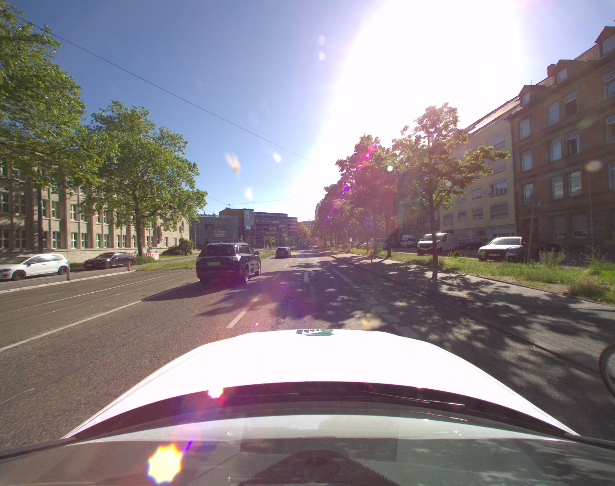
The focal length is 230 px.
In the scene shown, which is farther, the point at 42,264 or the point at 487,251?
the point at 42,264

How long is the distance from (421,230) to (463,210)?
12.1 meters

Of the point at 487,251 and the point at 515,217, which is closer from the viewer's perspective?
the point at 487,251

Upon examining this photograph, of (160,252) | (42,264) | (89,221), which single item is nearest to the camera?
(42,264)

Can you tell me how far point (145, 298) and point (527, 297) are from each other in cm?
1091

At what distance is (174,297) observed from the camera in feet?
24.3

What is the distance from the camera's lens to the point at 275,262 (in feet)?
71.4

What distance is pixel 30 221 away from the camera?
79.5 ft

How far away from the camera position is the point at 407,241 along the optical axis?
4353 centimetres

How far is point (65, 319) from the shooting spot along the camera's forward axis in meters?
5.42

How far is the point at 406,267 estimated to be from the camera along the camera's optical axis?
40.8 feet

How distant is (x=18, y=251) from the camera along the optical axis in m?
23.3

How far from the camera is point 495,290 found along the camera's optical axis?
670 cm

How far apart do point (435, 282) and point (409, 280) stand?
1101mm

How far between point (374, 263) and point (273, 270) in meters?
7.12

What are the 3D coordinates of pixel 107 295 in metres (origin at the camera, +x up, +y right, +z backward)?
(-1.91, -7.39, -8.33)

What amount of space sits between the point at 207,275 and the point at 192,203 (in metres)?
27.7

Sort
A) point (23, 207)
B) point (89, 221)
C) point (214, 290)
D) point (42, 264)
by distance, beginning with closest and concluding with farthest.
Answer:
point (214, 290) < point (42, 264) < point (23, 207) < point (89, 221)

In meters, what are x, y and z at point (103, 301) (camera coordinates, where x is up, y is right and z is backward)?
(-1.86, -6.53, -7.20)

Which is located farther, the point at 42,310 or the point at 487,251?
the point at 487,251

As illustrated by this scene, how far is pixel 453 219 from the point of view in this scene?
36411 millimetres

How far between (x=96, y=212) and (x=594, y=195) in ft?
167

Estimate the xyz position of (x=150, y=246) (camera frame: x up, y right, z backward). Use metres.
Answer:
(-0.92, -30.10, -42.88)
